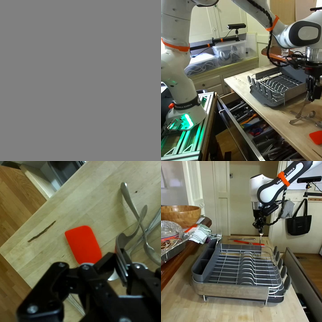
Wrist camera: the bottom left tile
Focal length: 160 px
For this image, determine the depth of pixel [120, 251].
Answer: Roughly 0.156 meters
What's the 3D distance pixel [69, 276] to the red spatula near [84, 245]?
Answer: Roughly 0.214 meters
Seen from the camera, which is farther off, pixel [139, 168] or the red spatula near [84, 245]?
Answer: The red spatula near [84, 245]
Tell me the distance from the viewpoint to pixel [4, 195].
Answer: Roughly 1.397 meters
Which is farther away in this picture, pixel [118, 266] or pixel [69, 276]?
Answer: Pixel [118, 266]
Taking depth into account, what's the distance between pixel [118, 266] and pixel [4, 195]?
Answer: Roughly 1.470 meters
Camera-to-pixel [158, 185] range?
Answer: Roughly 0.271 meters
